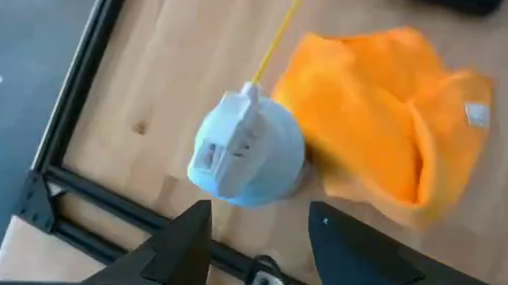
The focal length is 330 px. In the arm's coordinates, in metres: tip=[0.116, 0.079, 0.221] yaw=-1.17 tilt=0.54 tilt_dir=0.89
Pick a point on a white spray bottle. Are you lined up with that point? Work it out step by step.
White spray bottle: pixel (242, 161)
Going straight down, the gripper lands at: (302, 202)
Offset right in the picture ~ -0.014 m
Offset up in the picture ~ 0.022 m
Picture right, in the arm's axes = (cos(yaw), sin(yaw)) = (cos(-1.17), sin(-1.17)) = (0.390, -0.921)
Picture up, in the arm's axes = (-sin(yaw), cos(yaw)) = (0.921, 0.390)
Move = offset right * picture right + offset up * picture up = -0.014 * (0.390, -0.921) + 0.022 * (0.921, 0.390) = (0.015, 0.021) m
New position = tip + move = (0.116, 0.079) + (0.015, 0.021) = (0.131, 0.100) m
Length of the move = sqrt(0.015**2 + 0.021**2) = 0.026 m
Lined up (within 0.02 m)? 0.026 >= 0.02, so no
